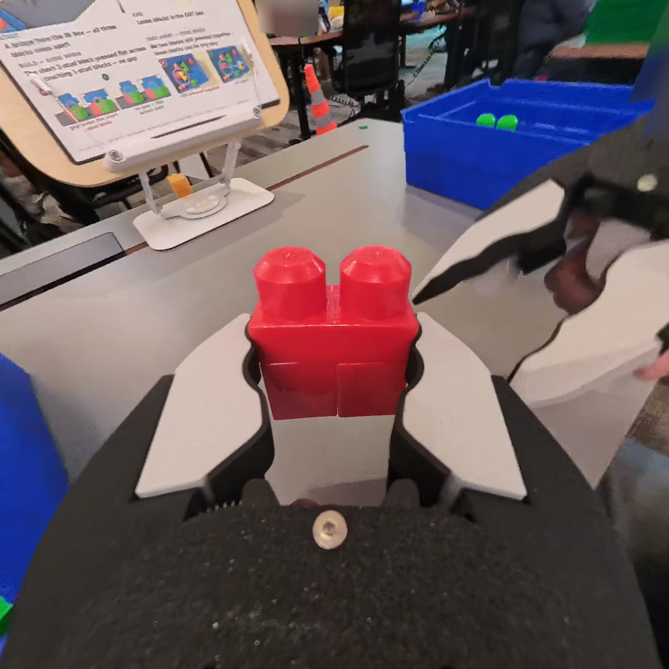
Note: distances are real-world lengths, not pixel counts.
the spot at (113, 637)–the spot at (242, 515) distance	0.8 inches
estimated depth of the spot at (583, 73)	47.6 inches
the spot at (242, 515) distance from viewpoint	2.0 inches
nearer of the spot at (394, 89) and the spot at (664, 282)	The spot at (664, 282)
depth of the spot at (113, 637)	1.5 inches
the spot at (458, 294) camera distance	12.1 inches
